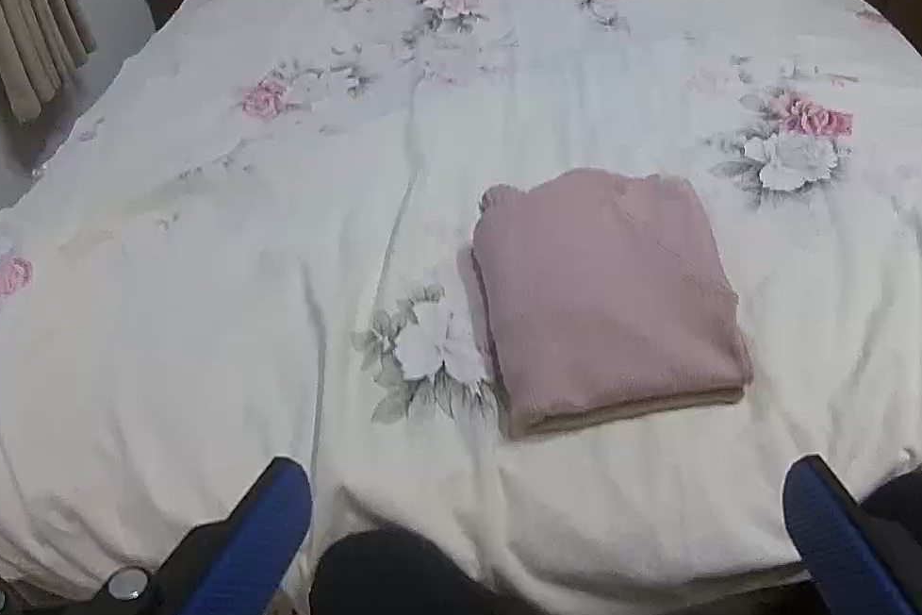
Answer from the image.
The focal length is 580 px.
[request] For the longest reach from an image edge to the pink knit garment located at <609, 296>, should the arm enter from the right or left edge?
[reply] Left
[request] If the robot turned its wrist camera as little as possible so that the pink knit garment located at <609, 296> ended up dead centre, would it turn right or left?
[reply] Right
